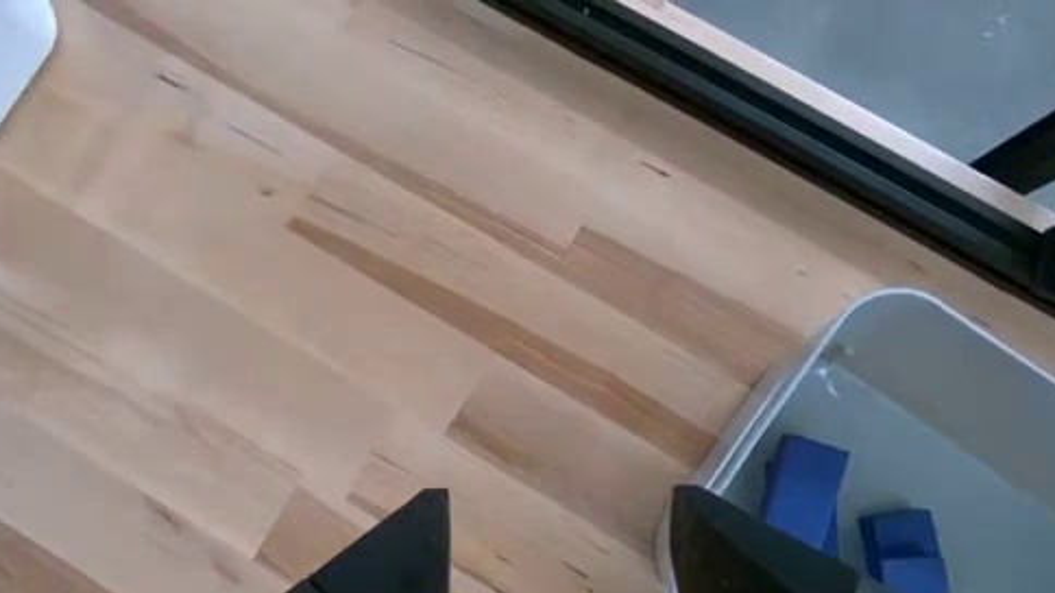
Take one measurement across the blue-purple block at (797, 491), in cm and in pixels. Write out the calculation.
Actual size ≈ 2.7 cm
Endpoints: (766, 486), (835, 499)
Apparent size = √((835 − 766)² + (499 − 486)²) = 70 px
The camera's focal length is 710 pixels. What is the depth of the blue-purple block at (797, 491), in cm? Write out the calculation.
Distance = focal length × actual size ÷ apparent size = 710 × 2.7 ÷ 70 = 27.4 cm
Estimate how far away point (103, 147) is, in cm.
33.4
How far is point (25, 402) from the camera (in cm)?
32.1
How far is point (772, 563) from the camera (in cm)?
7.7
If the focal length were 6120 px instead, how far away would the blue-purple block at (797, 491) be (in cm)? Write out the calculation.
Distance = focal length × actual size ÷ apparent size = 6120 × 2.7 ÷ 70 = 236.1 cm
